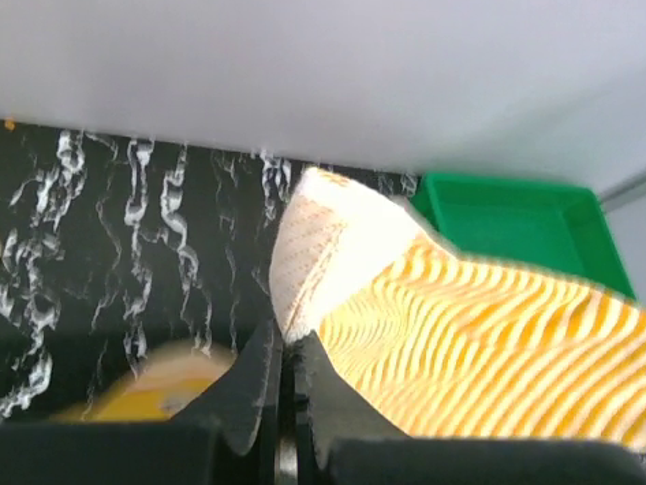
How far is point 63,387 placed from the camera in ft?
1.488

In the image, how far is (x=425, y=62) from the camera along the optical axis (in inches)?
21.76

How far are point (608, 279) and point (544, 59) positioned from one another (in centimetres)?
43.7

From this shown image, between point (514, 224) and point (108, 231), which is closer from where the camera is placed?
point (108, 231)

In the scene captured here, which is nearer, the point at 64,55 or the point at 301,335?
the point at 301,335

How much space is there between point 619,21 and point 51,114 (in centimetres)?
57.3

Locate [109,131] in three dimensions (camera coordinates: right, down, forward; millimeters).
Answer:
(-232, -120, 572)

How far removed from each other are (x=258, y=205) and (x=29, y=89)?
0.264 meters

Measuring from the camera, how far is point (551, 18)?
1.714 ft

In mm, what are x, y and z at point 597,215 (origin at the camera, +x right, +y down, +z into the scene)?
(444, -43, 883)

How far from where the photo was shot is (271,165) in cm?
66.4

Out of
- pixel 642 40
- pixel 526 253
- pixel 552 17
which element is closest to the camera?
pixel 552 17

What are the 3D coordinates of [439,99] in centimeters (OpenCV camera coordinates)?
(13.2, -16.3, 62.1)

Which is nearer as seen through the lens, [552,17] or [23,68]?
[23,68]

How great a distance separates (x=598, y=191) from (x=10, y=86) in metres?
0.923

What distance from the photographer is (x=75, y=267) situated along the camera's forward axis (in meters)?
0.499

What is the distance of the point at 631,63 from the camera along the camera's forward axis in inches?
24.16

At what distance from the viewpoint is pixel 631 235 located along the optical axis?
94.6cm

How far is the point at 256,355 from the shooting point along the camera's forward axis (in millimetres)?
110

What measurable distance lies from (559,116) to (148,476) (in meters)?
0.762

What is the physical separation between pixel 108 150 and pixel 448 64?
0.369 meters

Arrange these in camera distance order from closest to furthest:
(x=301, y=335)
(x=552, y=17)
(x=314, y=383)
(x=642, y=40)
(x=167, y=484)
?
(x=167, y=484), (x=314, y=383), (x=301, y=335), (x=552, y=17), (x=642, y=40)

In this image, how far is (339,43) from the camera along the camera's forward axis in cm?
50.6
